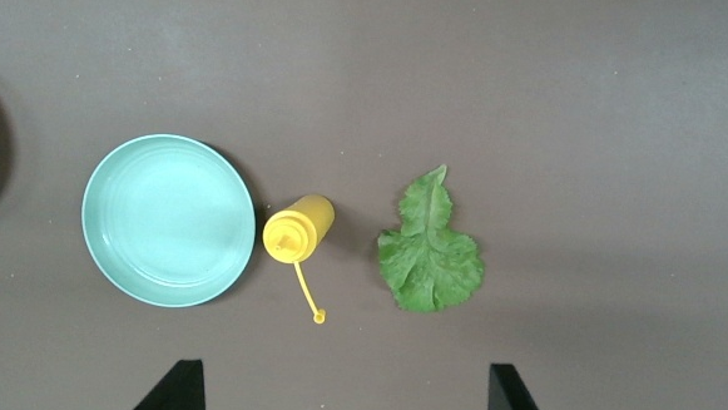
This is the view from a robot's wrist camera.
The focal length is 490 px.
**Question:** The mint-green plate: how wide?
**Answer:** 198 millimeters

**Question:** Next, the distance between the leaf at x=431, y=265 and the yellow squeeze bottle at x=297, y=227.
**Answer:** 201 millimeters

